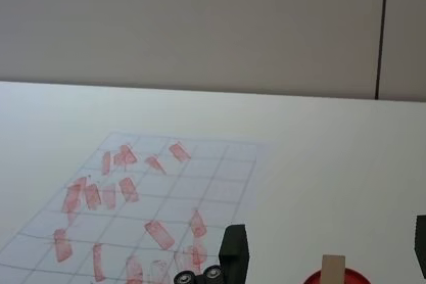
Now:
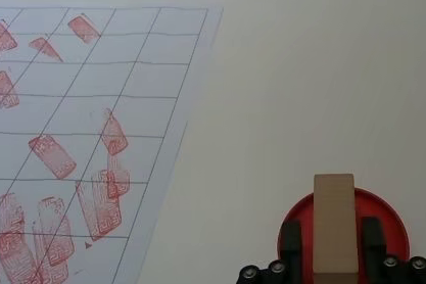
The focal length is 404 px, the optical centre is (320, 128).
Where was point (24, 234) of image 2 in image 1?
[142, 281]
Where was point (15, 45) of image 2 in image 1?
[135, 160]
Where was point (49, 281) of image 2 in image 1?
out of view
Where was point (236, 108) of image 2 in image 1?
[276, 213]
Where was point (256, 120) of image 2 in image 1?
[289, 221]
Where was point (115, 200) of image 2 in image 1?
[198, 266]
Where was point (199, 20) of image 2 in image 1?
[255, 152]
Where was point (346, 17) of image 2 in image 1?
[353, 156]
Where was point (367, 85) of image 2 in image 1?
[363, 203]
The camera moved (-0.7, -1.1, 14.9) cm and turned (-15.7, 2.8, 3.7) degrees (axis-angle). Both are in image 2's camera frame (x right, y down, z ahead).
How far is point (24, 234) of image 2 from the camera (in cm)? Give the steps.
In image 1: (142, 281)
Lens distortion: too large to triangulate
Depth by eye ≈ 21.3 cm
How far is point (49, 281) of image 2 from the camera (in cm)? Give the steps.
In image 1: out of view, so can't triangulate
Depth by eye ≈ 19.8 cm
